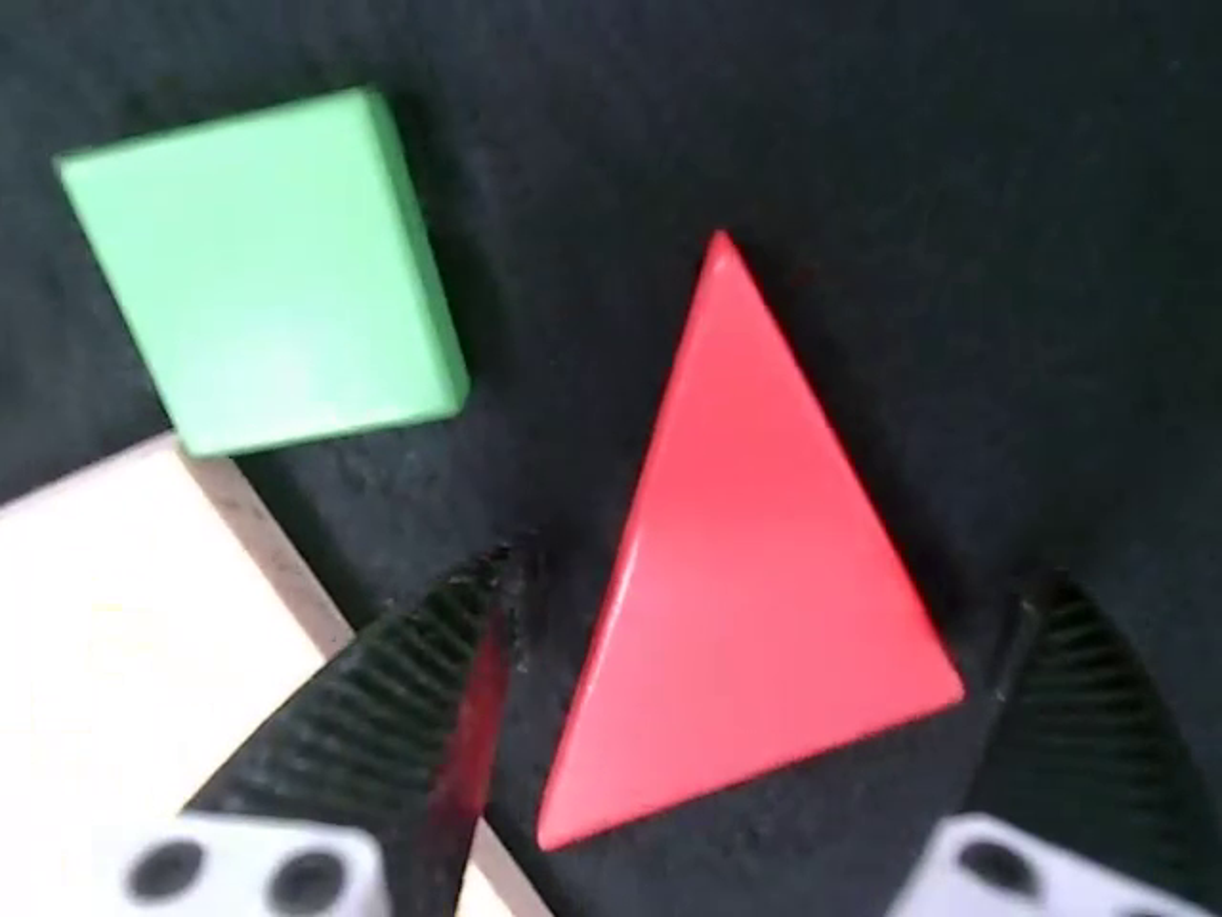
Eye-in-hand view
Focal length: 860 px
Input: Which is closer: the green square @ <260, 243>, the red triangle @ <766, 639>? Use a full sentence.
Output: Between the red triangle @ <766, 639> and the green square @ <260, 243>, the nearer to the camera turns out to be the green square.
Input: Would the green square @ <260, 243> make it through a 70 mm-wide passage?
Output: yes
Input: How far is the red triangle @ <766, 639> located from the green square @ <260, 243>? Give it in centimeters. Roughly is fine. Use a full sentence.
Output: The red triangle @ <766, 639> and the green square @ <260, 243> sit about 8 cm from each other.
